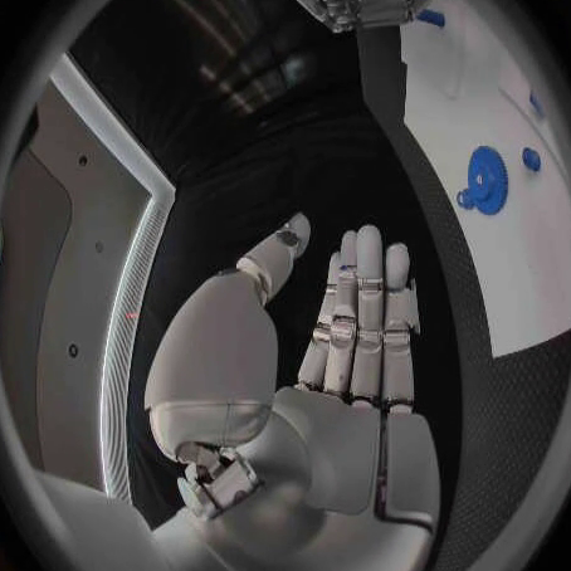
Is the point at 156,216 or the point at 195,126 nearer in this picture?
the point at 195,126

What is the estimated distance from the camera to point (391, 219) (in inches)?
20.86

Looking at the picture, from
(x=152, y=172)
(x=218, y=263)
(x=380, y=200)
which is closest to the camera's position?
(x=380, y=200)

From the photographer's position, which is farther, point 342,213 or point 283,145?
point 283,145

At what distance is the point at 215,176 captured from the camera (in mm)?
1137

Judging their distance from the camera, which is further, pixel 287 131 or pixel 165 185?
pixel 165 185

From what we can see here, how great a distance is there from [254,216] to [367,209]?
0.538m

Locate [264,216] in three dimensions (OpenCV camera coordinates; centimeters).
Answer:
(-10.2, -27.0, 81.0)

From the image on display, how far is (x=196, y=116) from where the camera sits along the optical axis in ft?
2.877

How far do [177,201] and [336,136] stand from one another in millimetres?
1423

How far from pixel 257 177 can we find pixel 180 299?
0.752 meters

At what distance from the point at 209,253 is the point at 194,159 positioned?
860 mm

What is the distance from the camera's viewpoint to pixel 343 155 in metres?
0.701

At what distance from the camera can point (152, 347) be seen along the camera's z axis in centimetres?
99.4

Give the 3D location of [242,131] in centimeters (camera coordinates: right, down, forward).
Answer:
(-30.5, -86.0, 98.8)

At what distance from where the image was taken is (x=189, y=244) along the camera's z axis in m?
1.050

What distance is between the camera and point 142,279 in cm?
119.3

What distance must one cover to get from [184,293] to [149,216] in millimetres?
897

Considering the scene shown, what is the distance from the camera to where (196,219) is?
1.092 meters

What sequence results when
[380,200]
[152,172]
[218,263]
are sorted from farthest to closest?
[152,172] > [218,263] > [380,200]

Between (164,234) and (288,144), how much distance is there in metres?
1.247

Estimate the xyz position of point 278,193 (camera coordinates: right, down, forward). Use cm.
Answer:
(-3.6, -37.2, 81.2)

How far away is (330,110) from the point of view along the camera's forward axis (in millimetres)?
790
